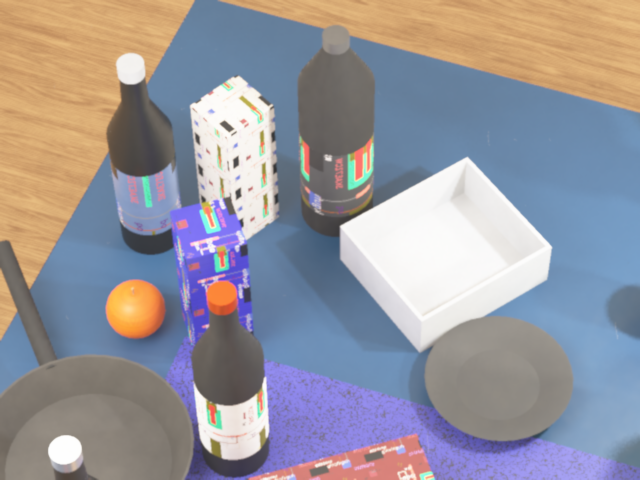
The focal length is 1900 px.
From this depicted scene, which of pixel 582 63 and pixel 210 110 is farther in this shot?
pixel 582 63

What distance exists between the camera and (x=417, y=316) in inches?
84.97

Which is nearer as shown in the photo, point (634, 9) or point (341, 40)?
point (341, 40)

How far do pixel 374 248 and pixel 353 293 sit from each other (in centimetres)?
6.9

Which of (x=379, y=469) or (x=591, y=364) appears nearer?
(x=379, y=469)

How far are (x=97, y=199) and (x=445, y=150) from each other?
44.0 centimetres

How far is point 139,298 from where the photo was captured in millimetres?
2181

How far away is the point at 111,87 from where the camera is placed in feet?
10.734

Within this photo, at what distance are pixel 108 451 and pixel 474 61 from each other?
139.0 cm

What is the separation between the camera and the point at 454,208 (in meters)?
2.329

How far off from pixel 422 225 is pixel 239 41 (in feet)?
1.270

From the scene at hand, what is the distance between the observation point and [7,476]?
210.8 cm

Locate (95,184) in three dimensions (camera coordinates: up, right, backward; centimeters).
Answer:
(6.9, -28.0, -236.2)

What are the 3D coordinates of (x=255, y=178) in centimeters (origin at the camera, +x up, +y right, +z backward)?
(7.2, -7.6, -223.3)

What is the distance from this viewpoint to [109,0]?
3.397m

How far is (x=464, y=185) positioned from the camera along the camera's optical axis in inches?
91.79

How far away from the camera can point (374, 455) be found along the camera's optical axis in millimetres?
2048
